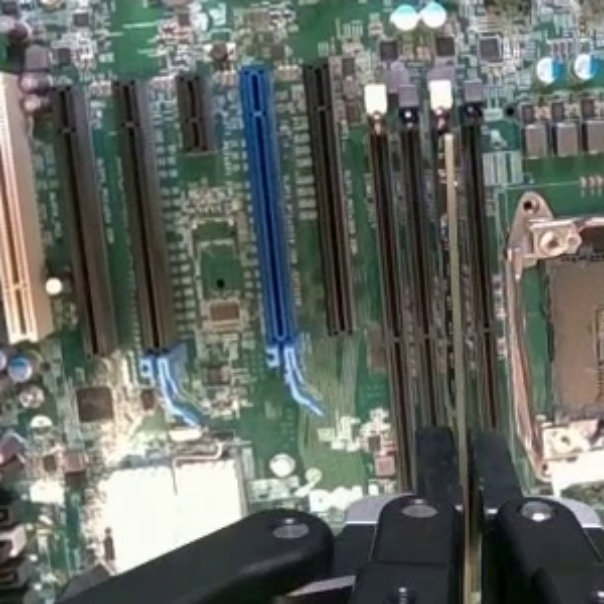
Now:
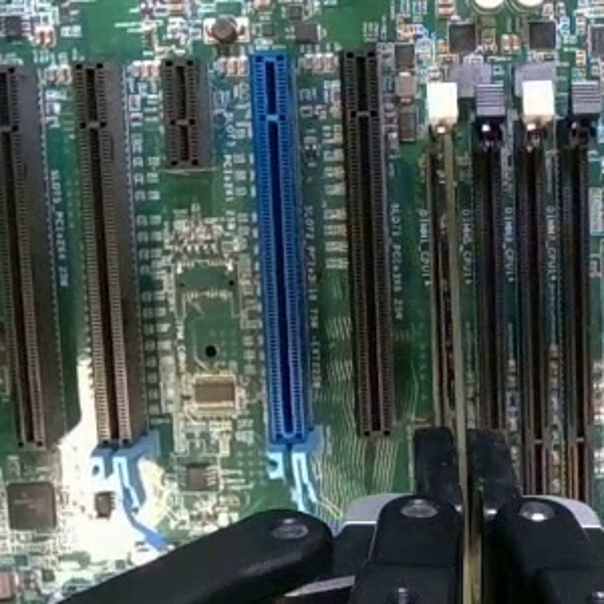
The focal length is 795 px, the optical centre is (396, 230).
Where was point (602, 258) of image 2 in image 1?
[496, 202]
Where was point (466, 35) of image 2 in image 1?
[391, 48]
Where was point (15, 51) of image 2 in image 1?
[65, 74]
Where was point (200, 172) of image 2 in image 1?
[206, 154]
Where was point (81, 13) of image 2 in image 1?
[113, 44]
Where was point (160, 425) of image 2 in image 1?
[185, 339]
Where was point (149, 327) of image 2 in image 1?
[174, 268]
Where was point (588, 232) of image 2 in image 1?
[484, 184]
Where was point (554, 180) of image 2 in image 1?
[458, 148]
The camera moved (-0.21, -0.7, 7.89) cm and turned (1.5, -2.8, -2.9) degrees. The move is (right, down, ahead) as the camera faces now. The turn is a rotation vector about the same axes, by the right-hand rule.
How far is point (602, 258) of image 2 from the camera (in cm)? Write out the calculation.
Match in image 1: (496, 202)
Lens distortion: small
Corrected for the turn = (496, 202) rotated by (-1.5, 2.8, 2.9) degrees = (536, 229)
Parallax in x = 536 - 602 = -66 px
Pixels from centre = 536 - 396 = 140 px
Depth = (focal length * move right - pixels from centre * move ahead) / parallax = (795 * (-0.21) - 140 * 7.89) / (-66) = (-166.95 - 1104.6) / (-66) = -1271.55 / (-66) = 19.3 cm
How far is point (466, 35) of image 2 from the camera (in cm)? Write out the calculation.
Match in image 1: (391, 48)
Lens distortion: small
Corrected for the turn = (391, 48) rotated by (-1.5, 2.8, 2.9) degrees = (438, 71)
Parallax in y = 71 - 35 = 36 px
Pixels from centre = 71 - 230 = -159 px
Depth = (focal length * move down - pixels from centre * move ahead) / parallax = (795 * (-0.7) - (-159) * 7.89) / 36 = (-556.5 - (-1254.51)) / 36 = 698.01 / 36 = 19.4 cm
